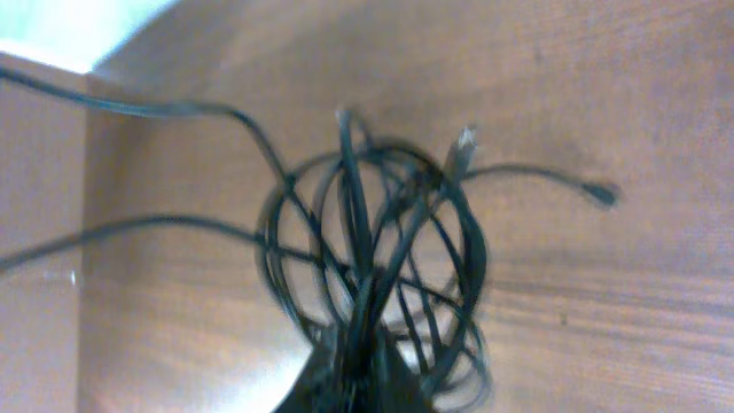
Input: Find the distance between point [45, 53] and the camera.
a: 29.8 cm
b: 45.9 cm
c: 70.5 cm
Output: c
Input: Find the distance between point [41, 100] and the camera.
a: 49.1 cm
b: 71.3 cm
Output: b
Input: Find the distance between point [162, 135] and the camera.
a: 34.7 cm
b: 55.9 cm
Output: b
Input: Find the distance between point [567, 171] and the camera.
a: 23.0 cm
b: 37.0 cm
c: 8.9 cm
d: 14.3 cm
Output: a
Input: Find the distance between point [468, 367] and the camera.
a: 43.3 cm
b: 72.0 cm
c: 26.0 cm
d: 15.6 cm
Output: c
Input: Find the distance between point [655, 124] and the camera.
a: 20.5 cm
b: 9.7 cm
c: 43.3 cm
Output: a
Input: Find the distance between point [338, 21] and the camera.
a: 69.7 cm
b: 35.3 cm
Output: b
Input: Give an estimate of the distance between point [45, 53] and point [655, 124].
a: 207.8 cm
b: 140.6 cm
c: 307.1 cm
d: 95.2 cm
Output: d
